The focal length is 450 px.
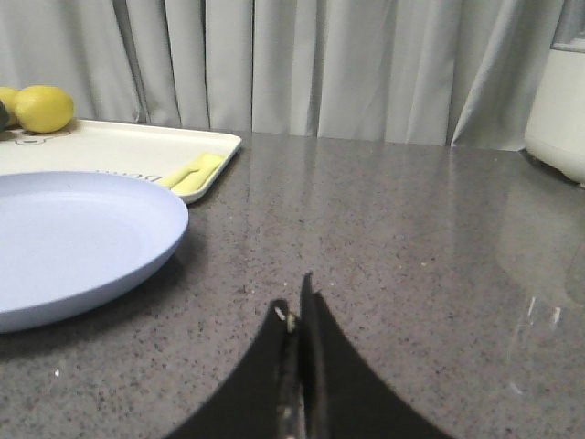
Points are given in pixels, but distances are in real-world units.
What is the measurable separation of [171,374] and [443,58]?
622 mm

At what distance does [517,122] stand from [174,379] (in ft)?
2.29

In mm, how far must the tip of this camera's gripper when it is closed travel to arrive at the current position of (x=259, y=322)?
175

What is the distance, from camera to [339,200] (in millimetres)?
492

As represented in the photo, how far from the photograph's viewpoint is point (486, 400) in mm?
238

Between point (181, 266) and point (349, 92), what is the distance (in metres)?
0.48

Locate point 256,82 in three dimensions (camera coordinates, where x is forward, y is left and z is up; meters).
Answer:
(0.731, 0.054, 0.205)

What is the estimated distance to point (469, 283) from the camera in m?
0.35

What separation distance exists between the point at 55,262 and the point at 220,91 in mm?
479

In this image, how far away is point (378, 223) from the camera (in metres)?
0.44

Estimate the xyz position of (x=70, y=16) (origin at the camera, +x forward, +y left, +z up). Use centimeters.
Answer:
(70.8, 34.1, 29.9)

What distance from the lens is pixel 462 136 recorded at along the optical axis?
761mm

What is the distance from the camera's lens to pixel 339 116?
0.74 metres

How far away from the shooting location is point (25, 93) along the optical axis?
61.2 centimetres

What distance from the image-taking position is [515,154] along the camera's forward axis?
74.5 cm

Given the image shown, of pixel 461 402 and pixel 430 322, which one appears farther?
pixel 430 322

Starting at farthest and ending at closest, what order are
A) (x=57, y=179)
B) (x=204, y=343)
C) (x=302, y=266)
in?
1. (x=57, y=179)
2. (x=302, y=266)
3. (x=204, y=343)

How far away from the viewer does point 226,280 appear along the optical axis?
328 mm

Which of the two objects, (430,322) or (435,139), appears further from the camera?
(435,139)

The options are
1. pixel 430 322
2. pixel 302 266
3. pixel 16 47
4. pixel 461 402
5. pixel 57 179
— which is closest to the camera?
pixel 461 402

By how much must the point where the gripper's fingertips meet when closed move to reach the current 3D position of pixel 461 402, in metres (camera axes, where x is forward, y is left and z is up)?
(0.119, -0.086, -0.069)

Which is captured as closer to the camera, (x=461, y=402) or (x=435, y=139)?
(x=461, y=402)

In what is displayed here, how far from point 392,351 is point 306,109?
537 mm

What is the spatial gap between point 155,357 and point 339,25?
0.57 meters

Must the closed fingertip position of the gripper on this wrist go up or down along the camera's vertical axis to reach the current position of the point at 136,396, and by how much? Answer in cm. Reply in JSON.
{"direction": "down", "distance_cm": 6.1}

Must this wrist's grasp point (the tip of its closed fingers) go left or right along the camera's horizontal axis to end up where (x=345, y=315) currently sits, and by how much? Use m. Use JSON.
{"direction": "right", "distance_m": 0.034}

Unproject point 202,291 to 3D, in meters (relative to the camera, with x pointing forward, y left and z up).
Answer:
(0.314, 0.061, -0.057)
